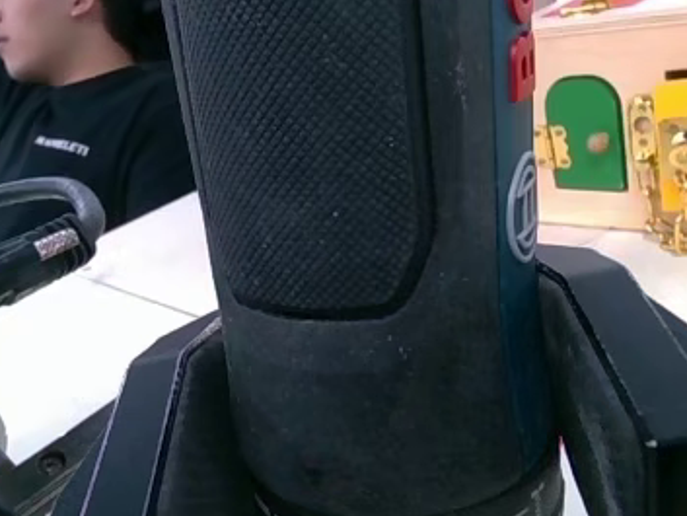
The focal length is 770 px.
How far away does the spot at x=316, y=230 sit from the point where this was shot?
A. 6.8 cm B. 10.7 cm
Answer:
A.
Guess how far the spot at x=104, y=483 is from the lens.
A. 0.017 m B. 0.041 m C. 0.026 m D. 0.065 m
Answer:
D.
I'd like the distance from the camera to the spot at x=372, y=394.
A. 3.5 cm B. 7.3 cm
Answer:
B.
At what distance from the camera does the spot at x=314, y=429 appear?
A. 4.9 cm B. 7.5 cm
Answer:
B.
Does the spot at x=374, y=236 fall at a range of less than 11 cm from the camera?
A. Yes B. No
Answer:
A.
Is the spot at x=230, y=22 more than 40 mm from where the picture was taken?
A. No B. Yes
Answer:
B.
